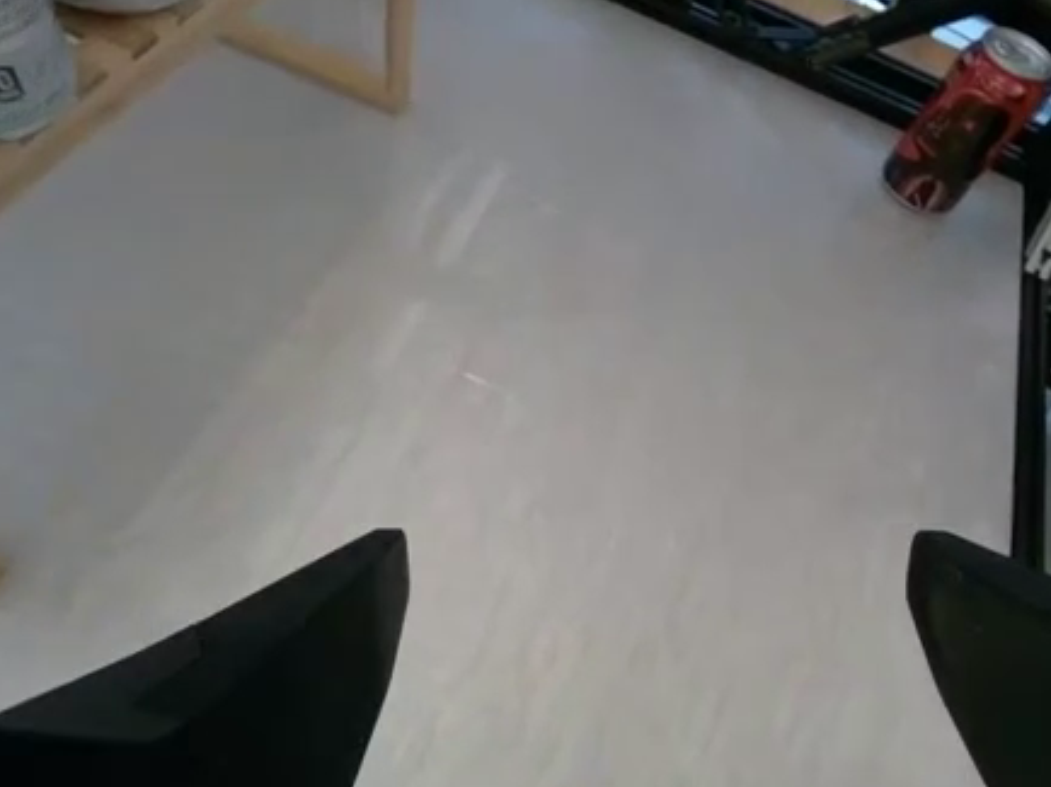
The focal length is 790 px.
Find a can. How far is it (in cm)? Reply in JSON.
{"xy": [981, 105], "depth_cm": 53.1}
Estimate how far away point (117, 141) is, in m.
0.467
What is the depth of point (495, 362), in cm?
45.0
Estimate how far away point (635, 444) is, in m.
0.444
